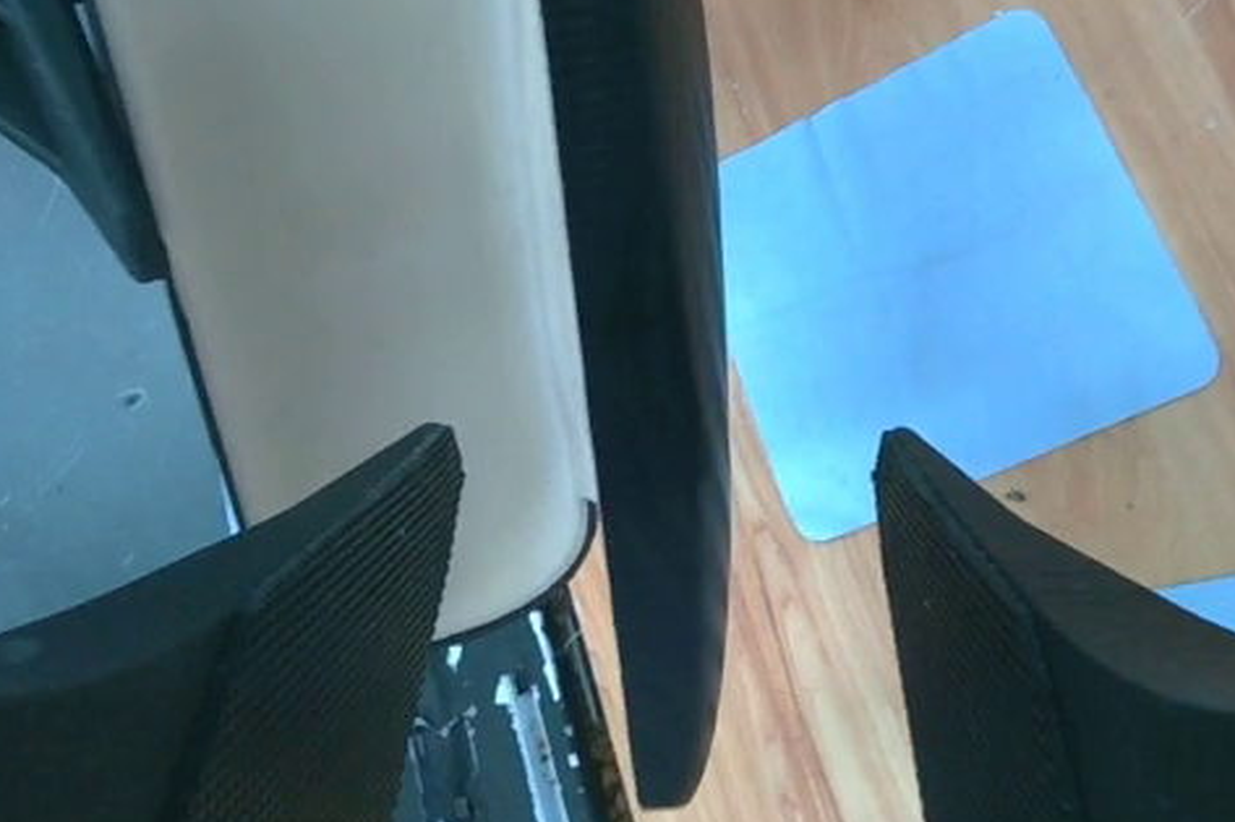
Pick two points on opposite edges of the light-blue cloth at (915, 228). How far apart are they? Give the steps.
True size ~ 13.4 cm
Opposite edges: (857, 91), (1017, 463)
Apparent size = sqrt((1017 - 857)**2 + (463 - 91)**2) = 405 px
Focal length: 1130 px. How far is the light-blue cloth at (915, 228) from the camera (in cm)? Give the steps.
Depth = focal length * true size / apparent size = 1130 * 13.4 / 405 = 37.4 cm
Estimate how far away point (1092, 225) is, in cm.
34.4
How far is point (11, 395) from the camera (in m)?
0.52
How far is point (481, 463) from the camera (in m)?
0.17
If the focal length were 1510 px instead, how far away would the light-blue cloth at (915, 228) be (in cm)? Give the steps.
Depth = focal length * true size / apparent size = 1510 * 13.4 / 405 = 50.0 cm
